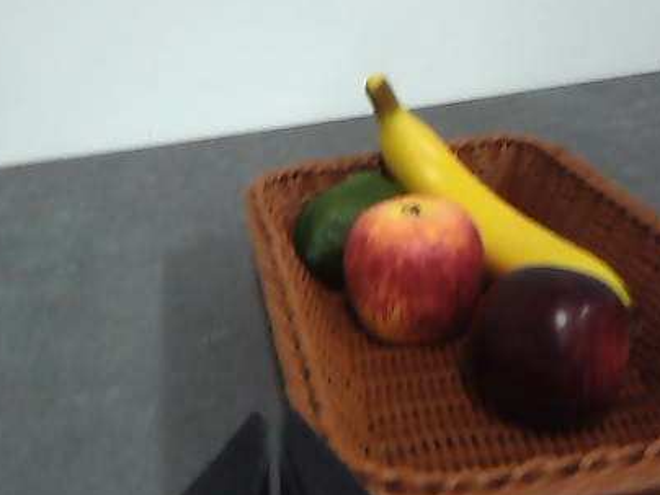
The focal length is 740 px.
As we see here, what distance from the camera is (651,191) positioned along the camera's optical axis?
0.548m

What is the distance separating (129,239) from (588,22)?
1.714 feet

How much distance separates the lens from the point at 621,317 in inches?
11.90

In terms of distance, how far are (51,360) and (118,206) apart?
213mm

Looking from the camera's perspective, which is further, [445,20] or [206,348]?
[445,20]

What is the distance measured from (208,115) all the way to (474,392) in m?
0.474

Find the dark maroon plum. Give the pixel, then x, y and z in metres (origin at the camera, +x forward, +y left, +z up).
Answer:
(551, 348), at (0.294, -0.085, -0.039)

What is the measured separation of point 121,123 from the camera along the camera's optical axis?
0.717 metres

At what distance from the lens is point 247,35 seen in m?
0.706

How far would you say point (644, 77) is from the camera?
0.801 metres

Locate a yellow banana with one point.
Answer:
(474,206)

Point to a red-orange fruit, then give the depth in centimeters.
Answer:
(412, 268), 34.5 centimeters

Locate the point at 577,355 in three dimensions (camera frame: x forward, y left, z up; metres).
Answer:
(0.293, -0.094, -0.041)

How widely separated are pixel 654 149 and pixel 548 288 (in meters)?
0.371

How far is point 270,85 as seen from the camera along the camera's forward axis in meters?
0.734

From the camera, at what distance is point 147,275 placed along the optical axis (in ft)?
1.604

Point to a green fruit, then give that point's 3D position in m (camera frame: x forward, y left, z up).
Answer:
[334,222], at (0.407, -0.002, 0.013)

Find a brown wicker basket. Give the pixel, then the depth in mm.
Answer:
(523, 476), 229 mm

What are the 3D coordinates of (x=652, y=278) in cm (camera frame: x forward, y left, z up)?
(35.7, -14.9, -1.4)

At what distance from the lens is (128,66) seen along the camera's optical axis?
2.275ft

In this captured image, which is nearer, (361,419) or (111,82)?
(361,419)

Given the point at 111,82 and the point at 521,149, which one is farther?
the point at 111,82
